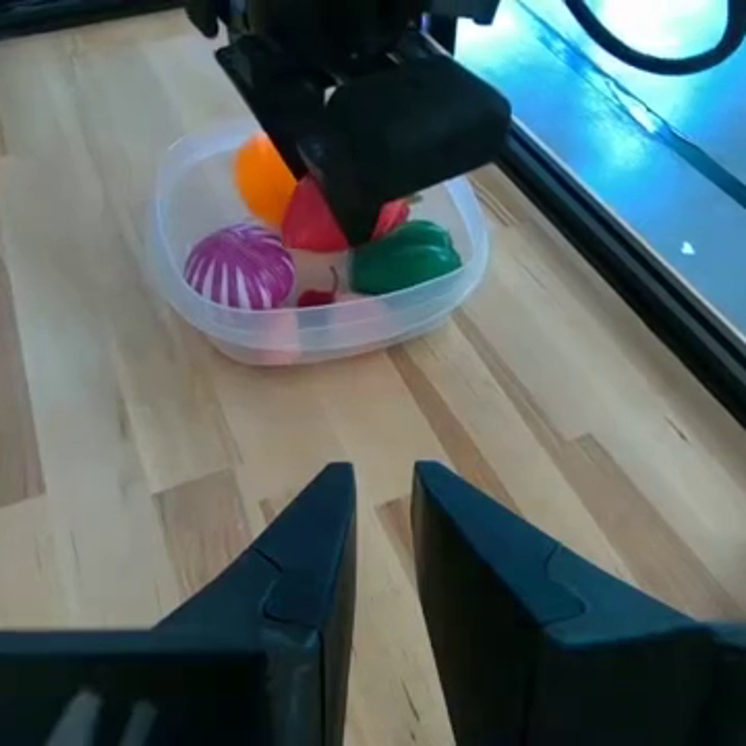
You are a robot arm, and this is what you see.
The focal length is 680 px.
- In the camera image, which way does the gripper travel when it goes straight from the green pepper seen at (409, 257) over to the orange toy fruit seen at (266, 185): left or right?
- Left.
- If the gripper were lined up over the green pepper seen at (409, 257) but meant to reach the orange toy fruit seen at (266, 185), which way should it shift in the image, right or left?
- Left.
